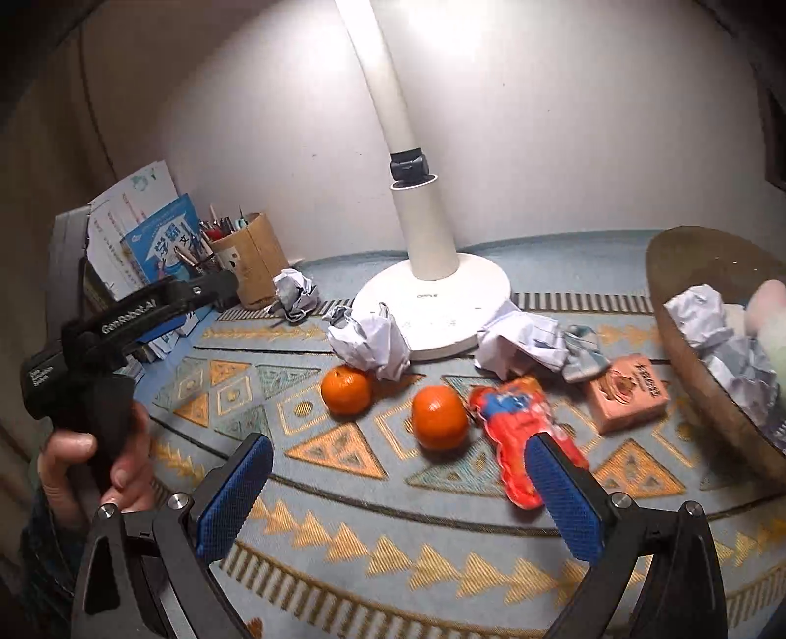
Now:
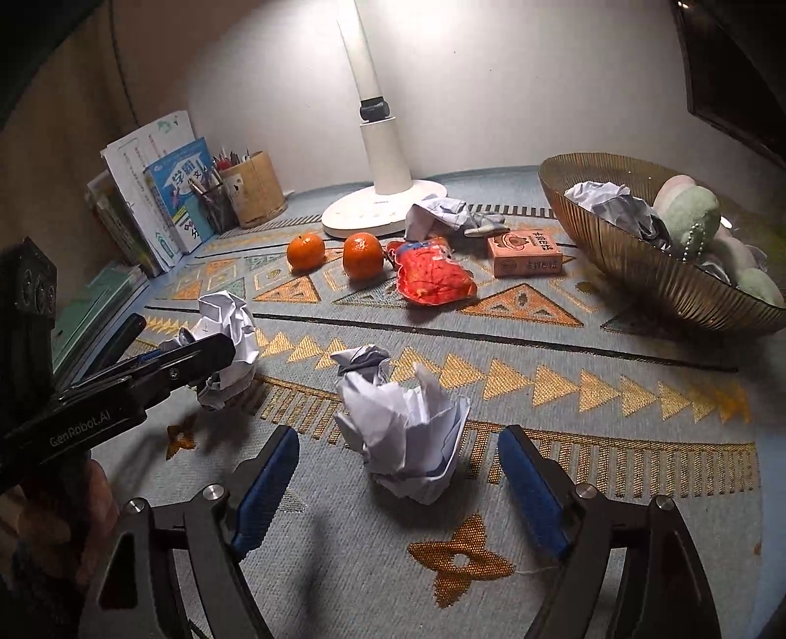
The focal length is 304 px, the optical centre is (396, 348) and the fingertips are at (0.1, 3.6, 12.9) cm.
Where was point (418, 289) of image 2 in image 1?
[528, 485]
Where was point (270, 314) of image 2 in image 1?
[320, 488]
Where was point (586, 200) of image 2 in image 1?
[692, 323]
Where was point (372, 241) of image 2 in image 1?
[451, 399]
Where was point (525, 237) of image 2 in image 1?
[629, 375]
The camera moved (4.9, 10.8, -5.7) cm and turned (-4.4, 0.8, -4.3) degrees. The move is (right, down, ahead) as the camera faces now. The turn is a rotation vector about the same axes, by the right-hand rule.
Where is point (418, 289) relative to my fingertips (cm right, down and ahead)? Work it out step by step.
Same point in image 1: (528, 485)
Lens distortion: too large to triangulate
Depth by eye ≈ 20.2 cm
Right of the camera = (x − centre x) × depth / focal length = (418 − 396) × 20.2 / 304 = 1.5 cm
Down from the camera = (y − centre y) × depth / focal length = (289 − 348) × 20.2 / 304 = -3.9 cm
From the fingertips = (right, down, depth) − fingertips = (1.5, -3.9, 20.2) − (0.1, 3.6, 12.9) = (1.4, -7.5, 7.3) cm
If I closed now, would that point be between the fingertips? no
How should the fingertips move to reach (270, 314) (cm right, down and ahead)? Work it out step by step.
Same point in image 1: (320, 488)
Lens distortion: too large to triangulate
Depth by eye ≈ 25.1 cm
Right of the camera ≈ -11.1 cm
Down from the camera ≈ -3.0 cm
From the fingertips = (right, down, depth) − fingertips = (-11.1, -3.0, 25.1) − (0.1, 3.6, 12.9) = (-11.2, -6.6, 12.2) cm
If I closed now, would that point be between the fingertips? no
